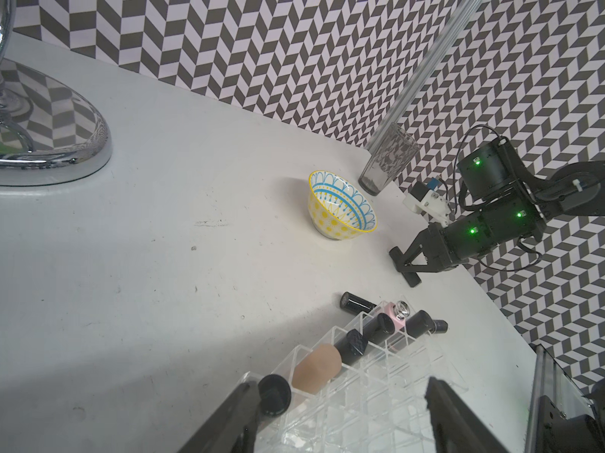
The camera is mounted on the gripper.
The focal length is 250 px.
If I'm looking through this camera, how far away is the beige lipstick at (317, 369)? In mm, please. Just the number. 154
What's the range from the camera to point (36, 17)? In mm, please. Just the number. 364
Point (146, 63) vs point (586, 196): how much deeper into the scene is the first? In mm, please. Just the number. 189
